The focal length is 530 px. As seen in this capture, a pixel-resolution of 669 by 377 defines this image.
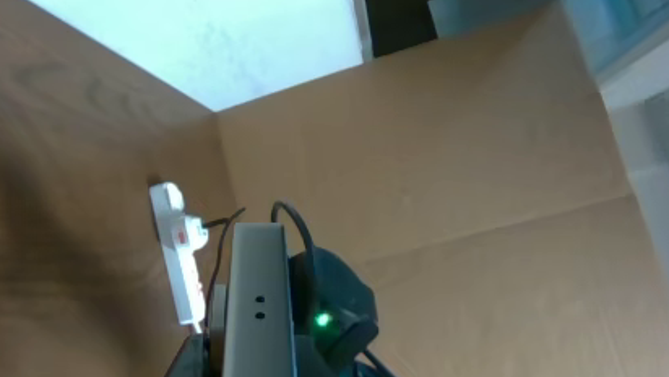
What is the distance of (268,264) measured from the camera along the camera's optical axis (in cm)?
10.1

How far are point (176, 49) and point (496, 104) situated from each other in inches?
25.20

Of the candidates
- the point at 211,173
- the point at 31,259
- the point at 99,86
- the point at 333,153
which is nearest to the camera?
the point at 31,259

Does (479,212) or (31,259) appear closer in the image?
(31,259)

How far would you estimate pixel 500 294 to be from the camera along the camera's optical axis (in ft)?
3.525

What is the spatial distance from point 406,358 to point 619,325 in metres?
0.388

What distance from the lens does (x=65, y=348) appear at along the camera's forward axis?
1.575ft

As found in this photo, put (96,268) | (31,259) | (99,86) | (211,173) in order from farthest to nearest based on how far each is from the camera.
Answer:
(211,173) > (99,86) > (96,268) > (31,259)

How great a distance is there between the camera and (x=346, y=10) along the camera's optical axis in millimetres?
887

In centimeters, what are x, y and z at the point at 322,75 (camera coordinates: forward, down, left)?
(115.6, -24.7, 3.0)

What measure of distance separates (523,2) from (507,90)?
0.189m

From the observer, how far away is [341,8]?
87.3 centimetres

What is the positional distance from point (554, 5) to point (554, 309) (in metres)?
0.594

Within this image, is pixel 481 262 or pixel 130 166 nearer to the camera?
pixel 130 166

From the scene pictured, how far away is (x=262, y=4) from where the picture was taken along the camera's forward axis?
76.8 centimetres

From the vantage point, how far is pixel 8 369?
40.3 centimetres

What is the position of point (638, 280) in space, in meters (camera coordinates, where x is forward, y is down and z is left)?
(1.039, 0.167, -0.549)

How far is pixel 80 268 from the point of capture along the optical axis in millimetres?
537

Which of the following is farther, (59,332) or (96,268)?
(96,268)

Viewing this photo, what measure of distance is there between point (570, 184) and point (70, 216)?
0.902 m

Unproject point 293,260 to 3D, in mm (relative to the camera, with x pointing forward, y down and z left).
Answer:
(346, 47, 28)

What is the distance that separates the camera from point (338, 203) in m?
1.138

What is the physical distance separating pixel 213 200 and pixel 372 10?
500mm
